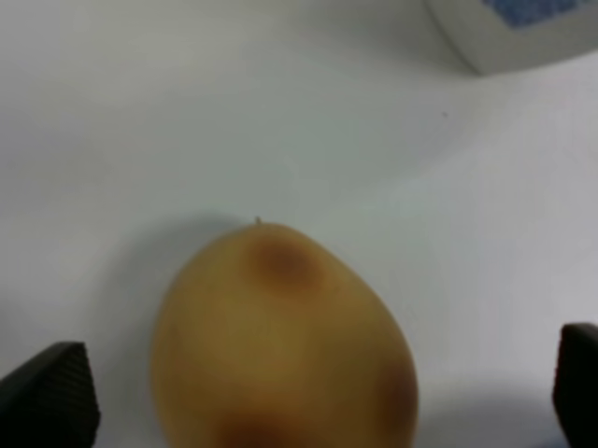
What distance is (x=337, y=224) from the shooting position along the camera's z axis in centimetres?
18.7

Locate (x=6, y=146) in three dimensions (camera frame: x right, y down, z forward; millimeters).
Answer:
(-95, -26, 181)

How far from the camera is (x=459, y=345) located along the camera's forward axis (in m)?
0.186

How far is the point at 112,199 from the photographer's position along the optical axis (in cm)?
18.2

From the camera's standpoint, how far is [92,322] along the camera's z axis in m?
0.179

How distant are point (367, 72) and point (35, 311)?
0.132m

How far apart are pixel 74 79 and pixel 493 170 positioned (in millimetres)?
141

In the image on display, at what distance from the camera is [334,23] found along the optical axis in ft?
0.632

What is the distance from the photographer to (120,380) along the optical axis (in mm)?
177

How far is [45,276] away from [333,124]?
0.104m

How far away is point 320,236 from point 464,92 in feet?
0.230

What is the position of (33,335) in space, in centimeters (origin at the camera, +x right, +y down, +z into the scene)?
(-8.4, 3.3, 17.7)

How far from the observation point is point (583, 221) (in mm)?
193

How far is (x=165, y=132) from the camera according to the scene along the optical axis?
0.609 feet

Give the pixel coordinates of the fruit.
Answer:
(279, 346)
